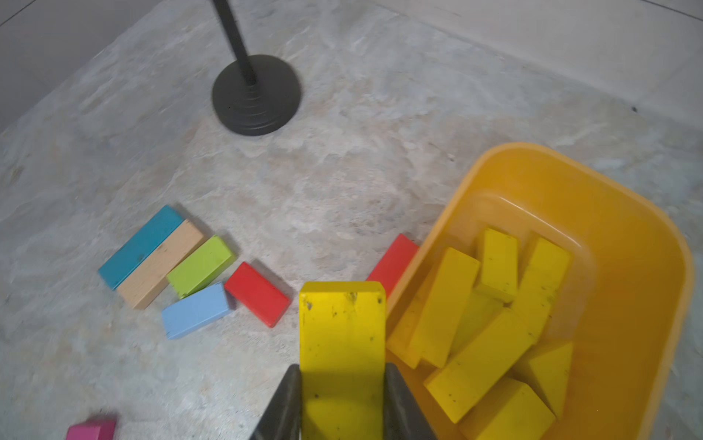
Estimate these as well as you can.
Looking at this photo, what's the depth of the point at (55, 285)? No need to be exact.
I'd say 25 cm.
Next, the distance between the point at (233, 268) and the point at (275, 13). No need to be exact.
I get 38 cm.
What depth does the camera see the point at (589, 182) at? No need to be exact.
It's about 22 cm away.
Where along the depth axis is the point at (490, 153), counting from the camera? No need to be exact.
22 cm or so.
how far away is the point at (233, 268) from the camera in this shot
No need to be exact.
The depth is 25 cm.
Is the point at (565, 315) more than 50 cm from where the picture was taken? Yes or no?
No.
